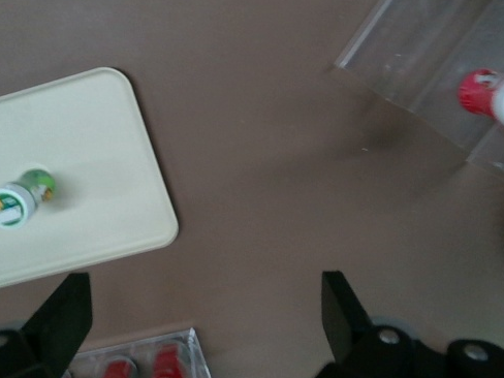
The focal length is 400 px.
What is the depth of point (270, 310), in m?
0.618
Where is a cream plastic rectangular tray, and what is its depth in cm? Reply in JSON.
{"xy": [77, 127], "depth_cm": 54.9}
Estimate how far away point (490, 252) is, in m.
0.591
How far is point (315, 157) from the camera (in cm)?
55.8
